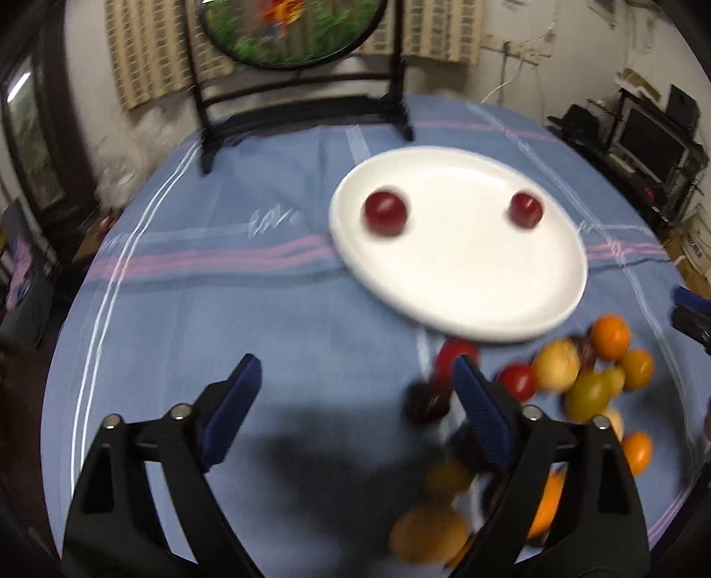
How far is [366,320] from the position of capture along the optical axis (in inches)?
7.91

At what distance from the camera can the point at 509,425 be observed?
6.5 centimetres

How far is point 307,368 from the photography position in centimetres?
17.8

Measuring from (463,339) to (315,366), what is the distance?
10.8cm

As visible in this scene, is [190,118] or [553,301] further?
[190,118]

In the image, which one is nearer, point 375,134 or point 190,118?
point 375,134

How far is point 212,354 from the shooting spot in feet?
0.596

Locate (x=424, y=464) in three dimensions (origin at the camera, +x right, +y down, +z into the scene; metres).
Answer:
(0.042, 0.112, 0.137)

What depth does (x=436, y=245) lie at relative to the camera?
243mm

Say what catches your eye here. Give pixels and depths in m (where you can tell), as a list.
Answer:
- black stand [293, 31]
- white oval plate [467, 284]: 0.216 m

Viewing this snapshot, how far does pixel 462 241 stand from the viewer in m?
0.247

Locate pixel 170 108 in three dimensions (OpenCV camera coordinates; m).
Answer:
(-0.784, -0.736, 0.778)

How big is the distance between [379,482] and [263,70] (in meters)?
0.517

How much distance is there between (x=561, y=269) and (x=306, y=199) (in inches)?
10.98

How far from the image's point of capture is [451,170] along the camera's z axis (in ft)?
1.005

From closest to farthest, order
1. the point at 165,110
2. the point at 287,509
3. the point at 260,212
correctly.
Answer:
the point at 287,509
the point at 260,212
the point at 165,110

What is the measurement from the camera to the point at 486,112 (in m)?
0.491

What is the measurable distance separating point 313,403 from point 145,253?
0.816 feet
